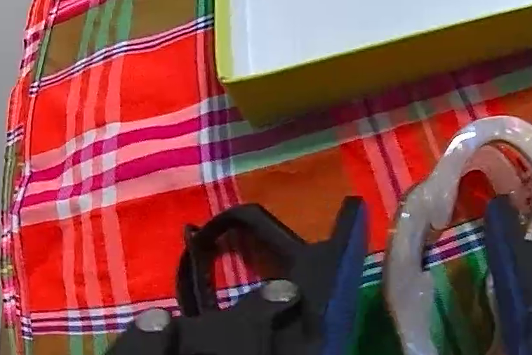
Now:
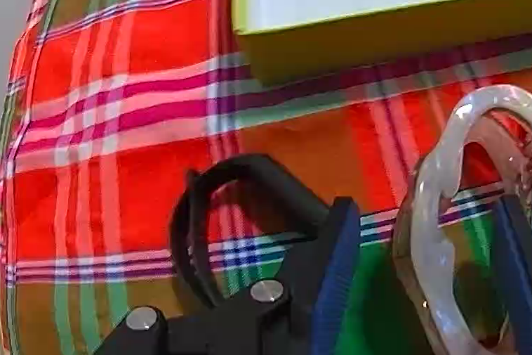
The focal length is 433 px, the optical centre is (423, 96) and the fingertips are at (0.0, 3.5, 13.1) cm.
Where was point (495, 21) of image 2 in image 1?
[488, 43]
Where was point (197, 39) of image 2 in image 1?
[187, 81]
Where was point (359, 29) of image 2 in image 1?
[348, 66]
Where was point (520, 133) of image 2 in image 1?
[520, 166]
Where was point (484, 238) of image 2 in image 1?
[485, 267]
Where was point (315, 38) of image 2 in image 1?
[305, 78]
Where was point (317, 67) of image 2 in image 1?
[309, 104]
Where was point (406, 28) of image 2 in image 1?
[396, 60]
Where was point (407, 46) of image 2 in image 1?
[398, 76]
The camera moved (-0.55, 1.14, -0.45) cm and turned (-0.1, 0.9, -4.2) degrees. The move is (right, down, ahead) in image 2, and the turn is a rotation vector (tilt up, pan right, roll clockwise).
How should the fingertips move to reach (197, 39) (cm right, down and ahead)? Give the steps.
Same point in image 1: (187, 81)
Lens distortion: too large to triangulate
Depth ≈ 17.9 cm
Right of the camera ≈ -10.4 cm
Down from the camera ≈ -2.6 cm
From the fingertips = (right, down, depth) - fingertips = (-10.4, -2.6, 17.9) - (0.0, 3.5, 13.1) = (-10.4, -6.1, 4.8) cm
Is that point where the fingertips would close? no
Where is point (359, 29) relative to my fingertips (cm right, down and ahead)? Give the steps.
Same point in image 1: (348, 66)
Lens distortion: small
Without the rotation = (348, 66) rotated by (0.1, -0.9, 4.2) degrees = (343, 59)
Shift in y = 59 - 29 = 30 px
Pixels from centre = 59 - 96 = -37 px
Depth = (focal length · move down - pixels from centre · move ahead) / shift = (433 · 1.14 - (-37) · (-0.45)) / 30 = (493.62 - 16.65) / 30 = 476.97 / 30 = 15.9 cm
Right of the camera = (x - centre x) · depth / focal length = (359 - 423) · 15.9 / 433 = -2.4 cm
Down from the camera = (y - centre y) · depth / focal length = (29 - 96) · 15.9 / 433 = -2.5 cm
From the fingertips = (right, down, depth) - fingertips = (-2.4, -2.5, 15.9) - (0.0, 3.5, 13.1) = (-2.4, -6.0, 2.8) cm
Is that point where the fingertips would close? no
